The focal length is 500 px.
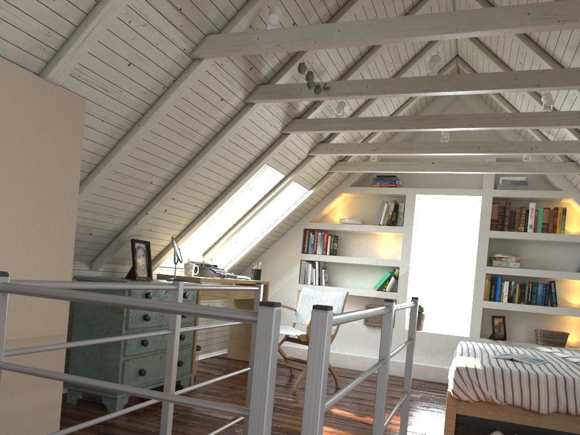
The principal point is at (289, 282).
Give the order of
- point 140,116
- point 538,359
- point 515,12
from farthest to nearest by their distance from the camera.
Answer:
point 538,359 > point 140,116 > point 515,12

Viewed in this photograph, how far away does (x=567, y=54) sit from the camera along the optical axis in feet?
9.12

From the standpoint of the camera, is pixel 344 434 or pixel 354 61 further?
pixel 354 61

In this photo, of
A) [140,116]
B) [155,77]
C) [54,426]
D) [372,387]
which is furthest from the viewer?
[372,387]

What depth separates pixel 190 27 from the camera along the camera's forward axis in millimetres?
2229

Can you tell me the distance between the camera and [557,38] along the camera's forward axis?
274cm

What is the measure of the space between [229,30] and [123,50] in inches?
20.6

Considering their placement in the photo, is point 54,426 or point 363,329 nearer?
point 54,426

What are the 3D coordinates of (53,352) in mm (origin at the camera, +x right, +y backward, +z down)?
(-982, -2069, 292)

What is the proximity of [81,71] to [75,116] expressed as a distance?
187mm

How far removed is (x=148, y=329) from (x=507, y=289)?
326cm

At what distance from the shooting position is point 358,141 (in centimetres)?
450

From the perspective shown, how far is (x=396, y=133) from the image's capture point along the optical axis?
16.2 ft

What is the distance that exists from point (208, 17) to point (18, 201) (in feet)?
3.84

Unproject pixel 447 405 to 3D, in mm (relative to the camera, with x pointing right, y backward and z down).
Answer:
(946, -2986, 741)

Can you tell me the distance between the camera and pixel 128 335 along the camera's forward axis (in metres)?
1.64

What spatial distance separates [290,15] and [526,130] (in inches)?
106

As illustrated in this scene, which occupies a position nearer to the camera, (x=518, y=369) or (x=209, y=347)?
(x=518, y=369)

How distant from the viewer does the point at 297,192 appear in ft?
15.6

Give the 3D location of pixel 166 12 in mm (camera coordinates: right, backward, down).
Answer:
(-518, -2084, -1130)

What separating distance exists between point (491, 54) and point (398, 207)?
1.66 meters

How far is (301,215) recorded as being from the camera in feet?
17.0

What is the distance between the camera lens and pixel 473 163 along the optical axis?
4179mm
